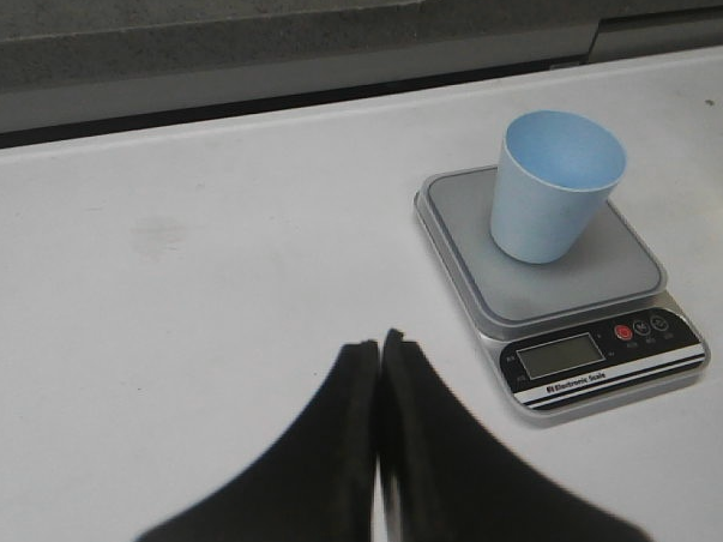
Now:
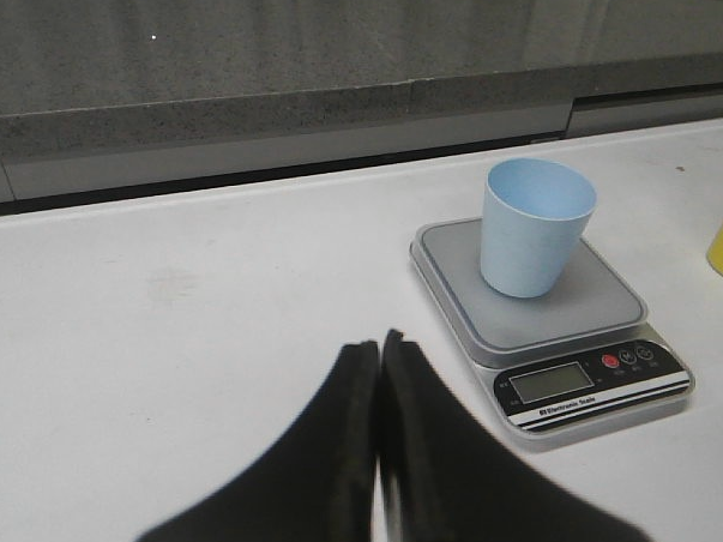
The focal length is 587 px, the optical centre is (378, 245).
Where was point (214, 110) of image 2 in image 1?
[197, 36]
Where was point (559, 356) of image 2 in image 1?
[569, 327]
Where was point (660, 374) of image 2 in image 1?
[674, 347]
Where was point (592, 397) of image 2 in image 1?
[602, 373]
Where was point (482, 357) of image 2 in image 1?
[488, 329]
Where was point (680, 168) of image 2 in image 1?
[709, 102]
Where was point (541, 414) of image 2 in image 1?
[548, 391]
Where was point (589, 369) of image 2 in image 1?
[600, 342]
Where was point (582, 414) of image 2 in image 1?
[591, 391]
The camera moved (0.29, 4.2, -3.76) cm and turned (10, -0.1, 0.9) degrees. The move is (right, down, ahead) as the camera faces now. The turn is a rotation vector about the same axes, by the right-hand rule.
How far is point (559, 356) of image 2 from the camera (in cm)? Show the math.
Match in image 1: (569, 327)
Lens distortion: small
Corrected for the turn = (569, 327) rotated by (-10, 0.1, -0.9) degrees = (580, 432)
Disparity in y = 432 - 356 = 76 px
Pixels from centre = 432 - 245 = 187 px
Depth = (focal length · move down - pixels from centre · move ahead) / disparity = (587 · 4.2 - 187 · (-3.76)) / 76 = (2465.4 - (-703.12)) / 76 = 3168.52 / 76 = 41.7 cm
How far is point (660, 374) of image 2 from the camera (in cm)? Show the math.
Match in image 1: (674, 347)
Lens distortion: small
Corrected for the turn = (674, 347) rotated by (-10, 0.1, -0.9) degrees = (692, 452)
Disparity in y = 452 - 374 = 78 px
Pixels from centre = 452 - 245 = 207 px
Depth = (focal length · move down - pixels from centre · move ahead) / disparity = (587 · 4.2 - 207 · (-3.76)) / 78 = (2465.4 - (-778.32)) / 78 = 3243.72 / 78 = 41.6 cm
